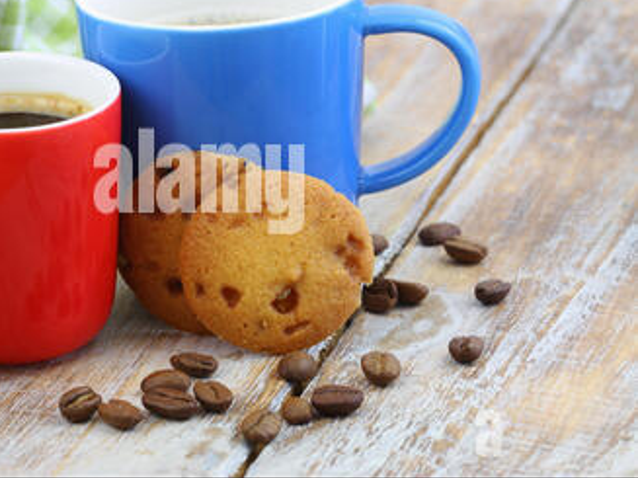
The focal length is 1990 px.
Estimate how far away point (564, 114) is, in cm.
64.5
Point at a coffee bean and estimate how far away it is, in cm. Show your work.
Location: (170, 402)
Endpoints: (141, 397), (198, 408)
Size in the image = √((198 - 141)² + (408 - 397)²) = 58 px
Physical size ≈ 1.4 cm
Distance = focal length × physical size / size in the image = 1990 × 1.4 / 58 = 48.0 cm
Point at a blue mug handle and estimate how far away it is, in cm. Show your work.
Location: (461, 108)
Endpoints: (414, 176), (434, 12)
Size in the image = √((434 - 414)² + (176 - 12)²) = 165 px
Physical size ≈ 4.5 cm
Distance = focal length × physical size / size in the image = 1990 × 4.5 / 165 = 54.3 cm
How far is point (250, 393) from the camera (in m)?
0.496
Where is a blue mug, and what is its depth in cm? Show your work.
Location: (256, 55)
Endpoints: (77, 8), (471, 110)
Size in the image = √((471 - 77)² + (110 - 8)²) = 407 px
Physical size ≈ 10.7 cm
Distance = focal length × physical size / size in the image = 1990 × 10.7 / 407 = 52.3 cm
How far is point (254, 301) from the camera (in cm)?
50.0
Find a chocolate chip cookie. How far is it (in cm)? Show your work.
Location: (276, 262)
Endpoints: (184, 293), (367, 231)
Size in the image = √((367 - 184)² + (293 - 231)²) = 193 px
Physical size ≈ 4.9 cm
Distance = focal length × physical size / size in the image = 1990 × 4.9 / 193 = 50.5 cm
